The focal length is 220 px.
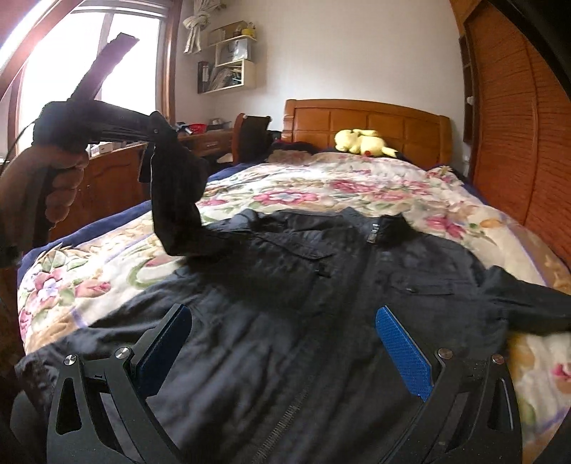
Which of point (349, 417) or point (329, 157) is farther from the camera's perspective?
point (329, 157)

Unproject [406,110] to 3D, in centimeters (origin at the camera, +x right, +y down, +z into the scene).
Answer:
(93.4, -100.3, 129.7)

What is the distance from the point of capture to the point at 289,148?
158.5 cm

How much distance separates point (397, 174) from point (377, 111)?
0.63 metres

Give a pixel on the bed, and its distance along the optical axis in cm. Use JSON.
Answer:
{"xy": [321, 186], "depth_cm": 96.0}

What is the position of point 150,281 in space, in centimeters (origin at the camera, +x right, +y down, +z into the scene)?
(-27.3, 8.1, 39.7)

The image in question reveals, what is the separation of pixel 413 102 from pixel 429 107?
142 millimetres

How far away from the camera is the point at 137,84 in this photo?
111.9 cm

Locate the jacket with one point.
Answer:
(321, 286)

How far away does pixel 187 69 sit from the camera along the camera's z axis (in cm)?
140.4

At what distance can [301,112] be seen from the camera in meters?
1.63

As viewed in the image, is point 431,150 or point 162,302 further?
point 431,150

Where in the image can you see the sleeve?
(177, 200)

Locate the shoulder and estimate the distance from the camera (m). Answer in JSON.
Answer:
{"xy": [246, 221], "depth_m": 0.540}

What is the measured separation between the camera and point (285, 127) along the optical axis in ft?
5.64

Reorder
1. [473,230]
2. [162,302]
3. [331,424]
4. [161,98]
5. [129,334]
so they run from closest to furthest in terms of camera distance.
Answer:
[331,424] → [129,334] → [162,302] → [473,230] → [161,98]

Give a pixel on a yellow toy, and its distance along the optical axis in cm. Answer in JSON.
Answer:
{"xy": [360, 141], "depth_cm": 140.2}

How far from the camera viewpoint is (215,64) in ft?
4.86

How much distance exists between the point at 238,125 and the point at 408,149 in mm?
1217

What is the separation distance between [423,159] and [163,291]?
1.76 meters

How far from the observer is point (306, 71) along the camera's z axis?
4.844 ft

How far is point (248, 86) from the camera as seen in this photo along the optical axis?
1636mm
